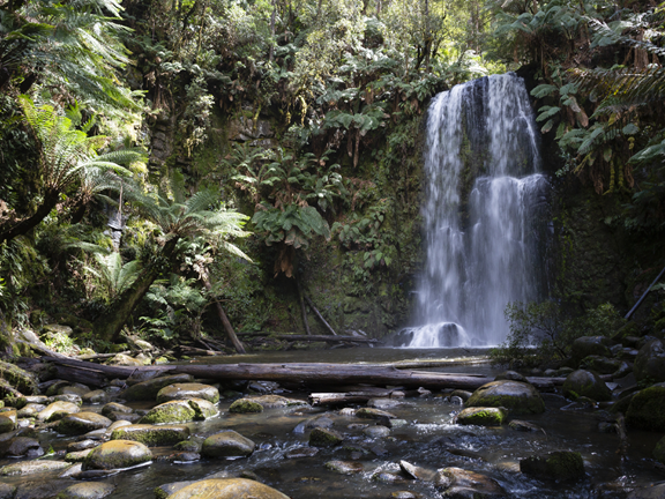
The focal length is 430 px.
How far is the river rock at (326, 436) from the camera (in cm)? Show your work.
Edges: (309, 435), (343, 439)
Actual size ≈ 29.0 cm
Size in pixels = √((343 − 309)² + (439 − 435)²) = 34 px
Distance = focal length × actual size ÷ size in pixels = 430 × 29.0 ÷ 34 = 366.8 cm
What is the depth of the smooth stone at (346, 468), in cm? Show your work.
Edges: (325, 465), (362, 468)
Actual size ≈ 26.9 cm
Size in pixels = √((362 − 325)² + (468 − 465)²) = 37 px
Distance = focal length × actual size ÷ size in pixels = 430 × 26.9 ÷ 37 = 312.6 cm
